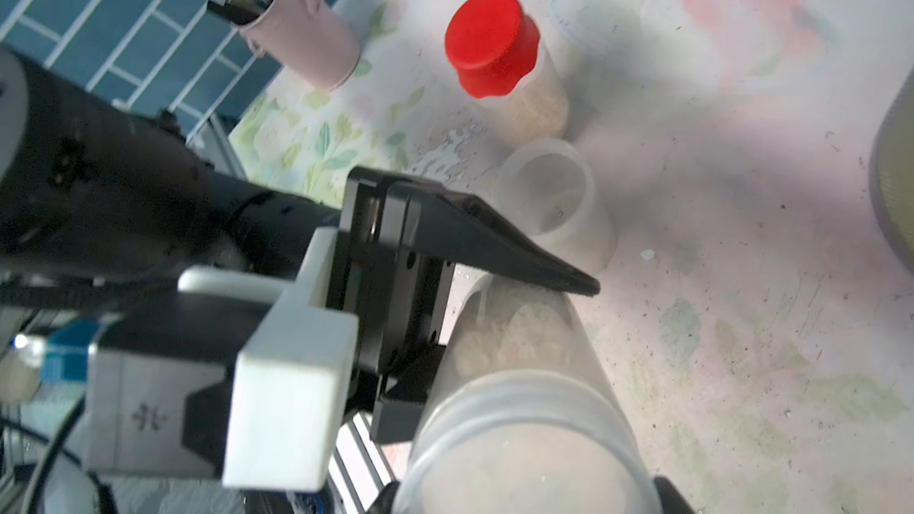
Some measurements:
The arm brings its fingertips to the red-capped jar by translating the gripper 2 cm to the left, 8 cm up and 27 cm forward.
